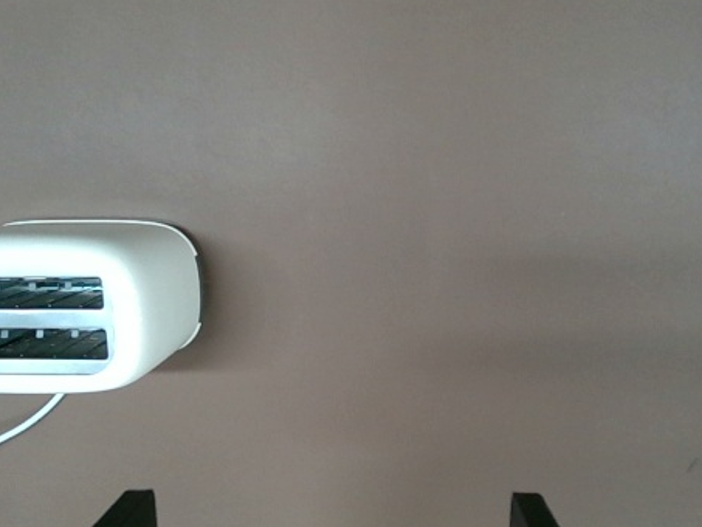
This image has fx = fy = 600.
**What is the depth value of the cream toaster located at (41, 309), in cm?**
In this image, the depth of the cream toaster located at (41, 309) is roughly 50.8 centimeters.

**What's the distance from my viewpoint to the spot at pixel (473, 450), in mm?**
The range from the camera to the spot at pixel (473, 450) is 648 millimeters.

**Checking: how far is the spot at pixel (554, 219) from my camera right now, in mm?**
From the lens, the spot at pixel (554, 219) is about 611 millimeters away.

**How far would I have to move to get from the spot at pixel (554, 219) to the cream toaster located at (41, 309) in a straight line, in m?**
Taking depth into account, the spot at pixel (554, 219) and the cream toaster located at (41, 309) are 0.486 meters apart.

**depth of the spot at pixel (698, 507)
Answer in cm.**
The spot at pixel (698, 507) lies at roughly 64.3 centimeters from the camera.

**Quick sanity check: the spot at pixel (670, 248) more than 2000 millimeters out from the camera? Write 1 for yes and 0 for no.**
0

